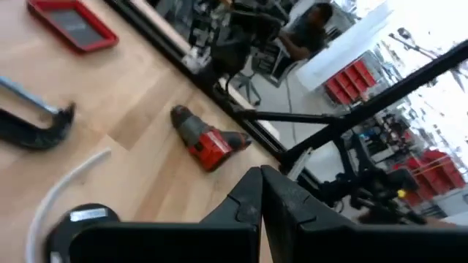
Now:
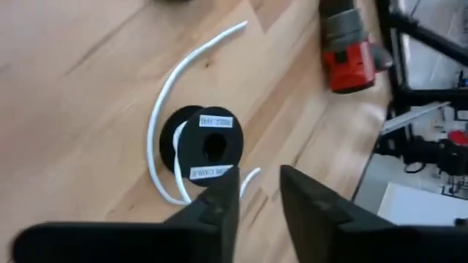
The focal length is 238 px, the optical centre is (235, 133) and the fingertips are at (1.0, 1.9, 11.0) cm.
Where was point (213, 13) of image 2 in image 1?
[80, 150]
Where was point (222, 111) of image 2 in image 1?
[95, 205]
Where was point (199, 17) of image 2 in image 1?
[68, 155]
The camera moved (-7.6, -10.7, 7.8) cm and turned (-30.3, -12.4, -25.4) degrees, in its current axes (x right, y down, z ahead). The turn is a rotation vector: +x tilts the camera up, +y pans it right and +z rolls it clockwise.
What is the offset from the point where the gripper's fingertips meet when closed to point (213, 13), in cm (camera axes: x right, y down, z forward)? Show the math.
Same point in image 1: (80, 150)
Lens distortion: small
Corrected for the turn = (80, 150) rotated by (30.3, 12.4, 25.4) degrees = (161, -40)
Shift in y = -40 − 13 = -53 px
Pixels from centre = -40 − 133 = -173 px
Depth = (focal length × move down − pixels from centre × move ahead) / shift = (238 × (-10.7) − (-173) × 7.8) / (-53) = (-2546.6 − (-1349.4)) / (-53) = -1197.2 / (-53) = 22.6 cm
Right of the camera = (x − centre x) × depth / focal length = (213 − 235) × 22.6 / 238 = -2.1 cm
Down from the camera = (y − centre y) × depth / focal length = (13 − 133) × 22.6 / 238 = -11.4 cm
From the fingertips = (right, down, depth) − fingertips = (-2.1, -11.4, 22.6) − (1.0, 1.9, 11.0) = (-3.1, -13.3, 11.6) cm
Between the fingers? no
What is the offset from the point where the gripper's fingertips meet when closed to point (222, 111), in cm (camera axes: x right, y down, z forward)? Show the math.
Same point in image 1: (95, 205)
Lens distortion: small
Corrected for the turn = (95, 205) rotated by (30.3, 12.4, 25.4) degrees = (164, 26)
Shift in y = 26 − 111 = -85 px
Pixels from centre = 26 − 133 = -107 px
Depth = (focal length × move down − pixels from centre × move ahead) / shift = (238 × (-10.7) − (-107) × 7.8) / (-85) = (-2546.6 − (-834.6)) / (-85) = -1712 / (-85) = 20.1 cm
Right of the camera = (x − centre x) × depth / focal length = (222 − 235) × 20.1 / 238 = -1.1 cm
Down from the camera = (y − centre y) × depth / focal length = (111 − 133) × 20.1 / 238 = -1.9 cm
From the fingertips = (right, down, depth) − fingertips = (-1.1, -1.9, 20.1) − (1.0, 1.9, 11.0) = (-2.1, -3.8, 9.1) cm
Between the fingers? no
